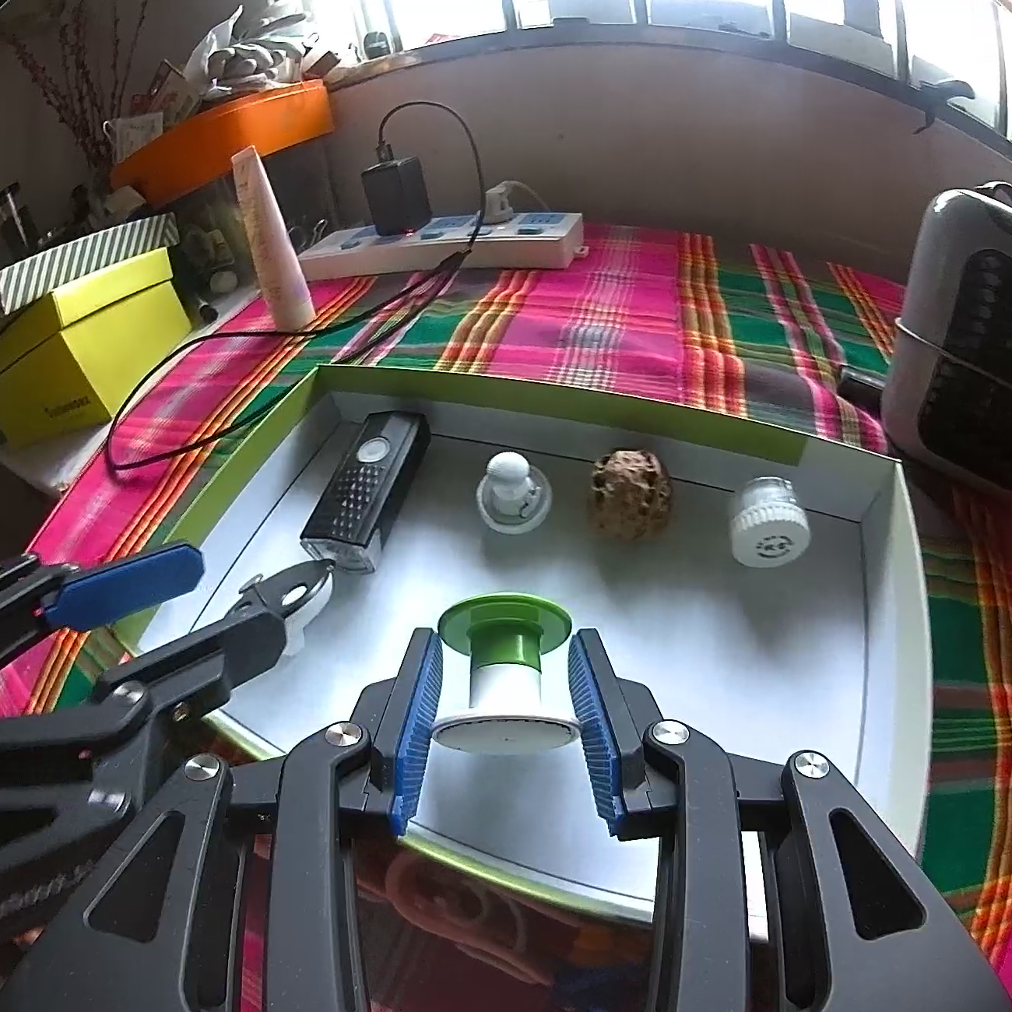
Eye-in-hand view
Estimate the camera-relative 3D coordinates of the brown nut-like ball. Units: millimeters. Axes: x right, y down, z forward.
[40, -11, 141]
